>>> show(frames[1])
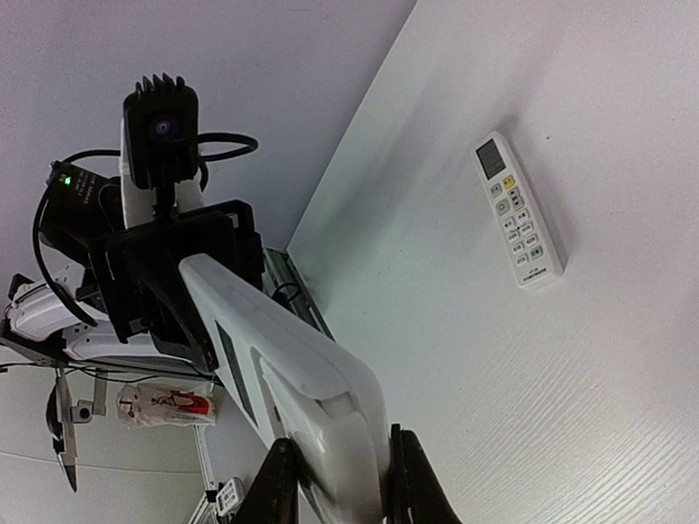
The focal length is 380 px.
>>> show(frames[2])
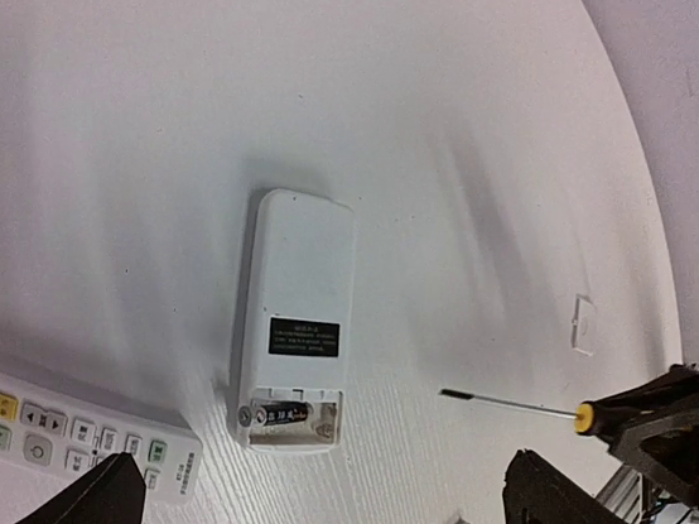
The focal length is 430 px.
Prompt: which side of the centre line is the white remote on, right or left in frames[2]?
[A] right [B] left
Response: [B]

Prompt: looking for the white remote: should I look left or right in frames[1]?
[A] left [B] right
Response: [B]

